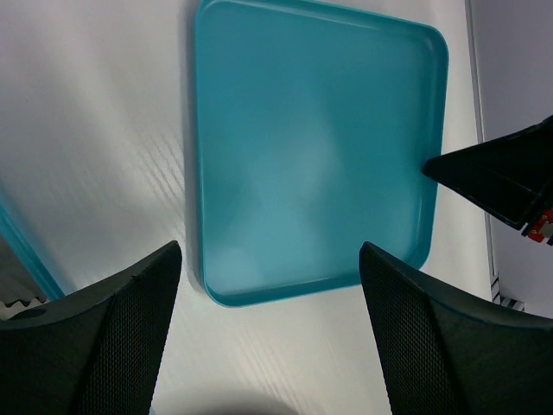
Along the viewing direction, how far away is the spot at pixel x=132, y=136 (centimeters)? About 17.5 cm.
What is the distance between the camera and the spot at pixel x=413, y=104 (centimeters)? Estimated at 26.6 cm.
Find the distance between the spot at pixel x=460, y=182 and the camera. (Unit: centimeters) The spot at pixel x=460, y=182 sits about 24.3 cm away.
